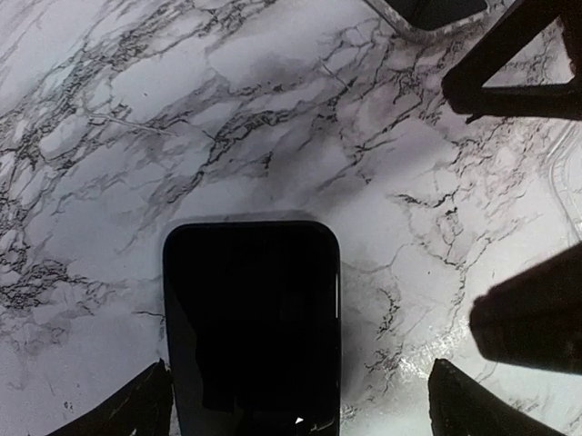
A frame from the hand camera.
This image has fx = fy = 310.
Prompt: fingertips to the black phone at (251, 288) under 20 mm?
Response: nope

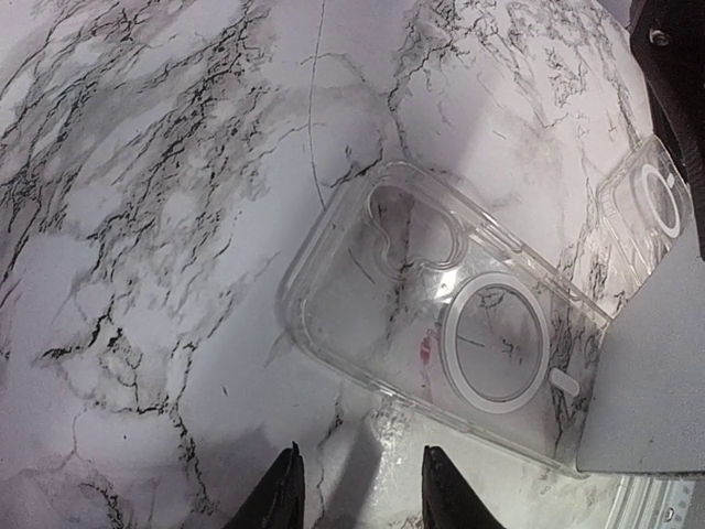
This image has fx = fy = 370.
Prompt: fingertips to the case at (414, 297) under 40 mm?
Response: nope

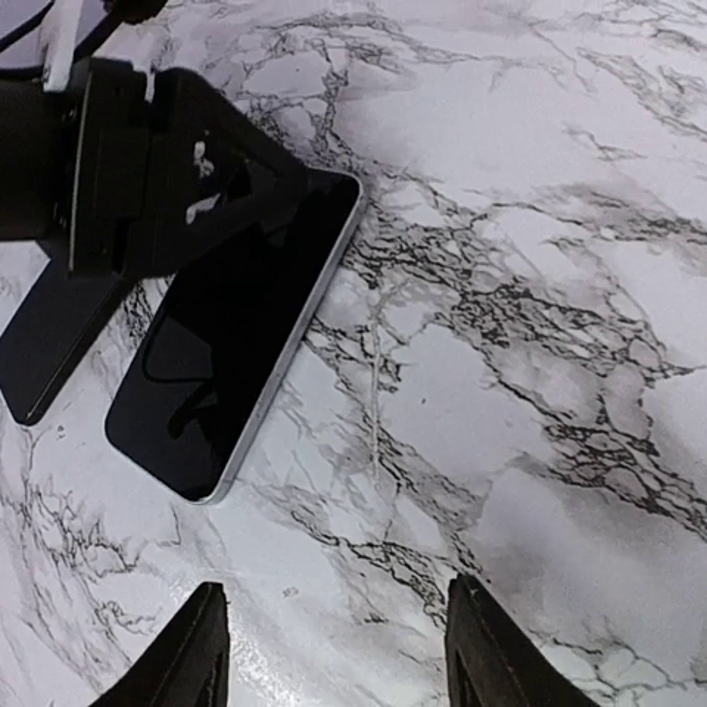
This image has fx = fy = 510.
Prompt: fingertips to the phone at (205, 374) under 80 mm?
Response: nope

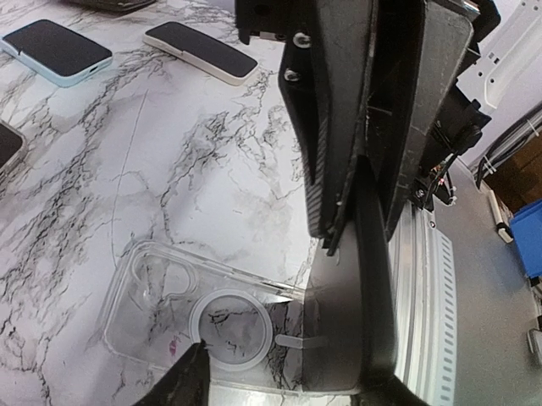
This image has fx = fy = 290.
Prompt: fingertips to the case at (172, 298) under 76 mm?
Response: nope

